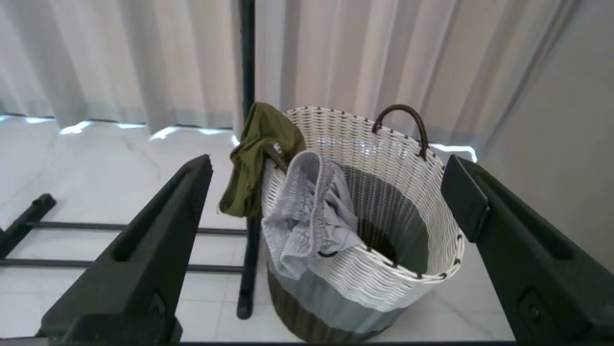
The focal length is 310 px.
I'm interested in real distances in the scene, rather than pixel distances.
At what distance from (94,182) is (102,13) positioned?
26.06 inches

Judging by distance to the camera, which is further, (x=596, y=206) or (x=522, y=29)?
(x=522, y=29)

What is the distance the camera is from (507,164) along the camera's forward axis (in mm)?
1126

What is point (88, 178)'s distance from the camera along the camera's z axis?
1153 mm

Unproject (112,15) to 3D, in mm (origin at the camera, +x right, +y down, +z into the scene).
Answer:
(-756, -625, 1217)

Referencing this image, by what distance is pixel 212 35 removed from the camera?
1265 millimetres

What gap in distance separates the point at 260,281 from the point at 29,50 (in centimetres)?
130.7

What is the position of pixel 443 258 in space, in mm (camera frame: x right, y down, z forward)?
(221, 133, 494)

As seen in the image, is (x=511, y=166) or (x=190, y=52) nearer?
(x=511, y=166)

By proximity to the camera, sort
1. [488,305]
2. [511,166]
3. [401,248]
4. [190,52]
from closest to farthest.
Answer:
[401,248]
[488,305]
[511,166]
[190,52]

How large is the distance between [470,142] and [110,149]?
5.506ft

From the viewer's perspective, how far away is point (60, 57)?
1.311 meters

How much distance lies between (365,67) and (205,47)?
675 millimetres

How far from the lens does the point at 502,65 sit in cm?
134.3

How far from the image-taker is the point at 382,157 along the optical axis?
733mm

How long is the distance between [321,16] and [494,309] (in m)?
1.144

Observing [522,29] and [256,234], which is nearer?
[256,234]

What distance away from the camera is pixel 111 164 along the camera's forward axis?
122.6 cm

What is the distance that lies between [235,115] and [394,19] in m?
0.766

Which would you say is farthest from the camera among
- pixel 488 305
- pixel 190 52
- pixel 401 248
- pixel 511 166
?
pixel 190 52

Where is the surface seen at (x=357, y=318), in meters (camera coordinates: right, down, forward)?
(0.094, 0.255, 0.552)

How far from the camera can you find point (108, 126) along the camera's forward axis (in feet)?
4.721

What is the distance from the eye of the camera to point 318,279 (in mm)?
536
